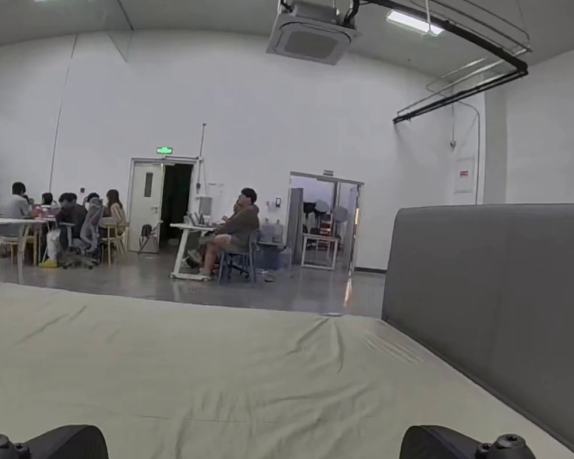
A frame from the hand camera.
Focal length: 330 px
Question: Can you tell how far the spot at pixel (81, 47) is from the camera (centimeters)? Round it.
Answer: 622

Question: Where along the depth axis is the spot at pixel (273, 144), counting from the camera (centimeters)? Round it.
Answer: 717

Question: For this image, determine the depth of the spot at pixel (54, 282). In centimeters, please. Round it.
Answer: 322

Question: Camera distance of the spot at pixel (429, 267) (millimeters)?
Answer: 1133

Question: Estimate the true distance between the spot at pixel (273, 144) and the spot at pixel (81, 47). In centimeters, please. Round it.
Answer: 520

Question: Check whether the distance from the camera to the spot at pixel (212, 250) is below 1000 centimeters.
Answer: Yes.

